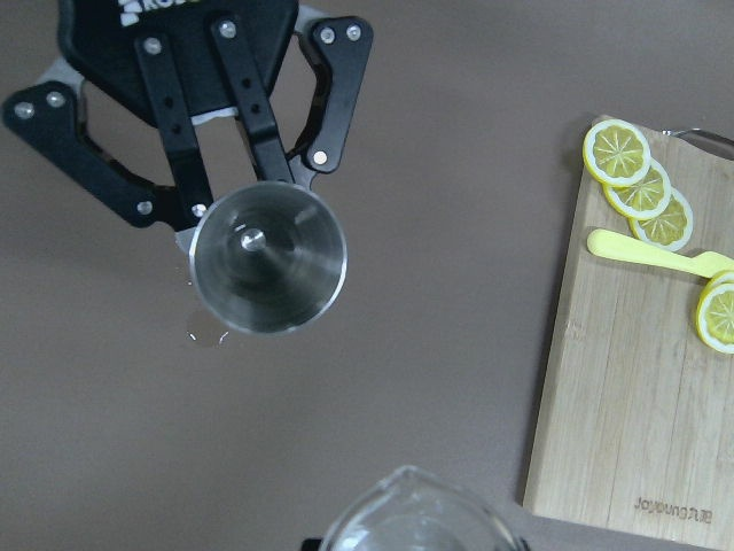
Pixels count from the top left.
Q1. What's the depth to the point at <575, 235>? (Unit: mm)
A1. 438 millimeters

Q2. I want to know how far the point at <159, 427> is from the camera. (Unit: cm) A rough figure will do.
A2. 38 centimeters

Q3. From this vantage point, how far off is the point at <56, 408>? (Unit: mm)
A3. 366 millimeters

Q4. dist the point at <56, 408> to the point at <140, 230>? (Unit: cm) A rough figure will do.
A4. 14 centimeters

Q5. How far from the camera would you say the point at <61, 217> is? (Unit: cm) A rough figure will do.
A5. 38 centimeters

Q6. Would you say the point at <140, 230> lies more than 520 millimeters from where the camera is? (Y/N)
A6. N

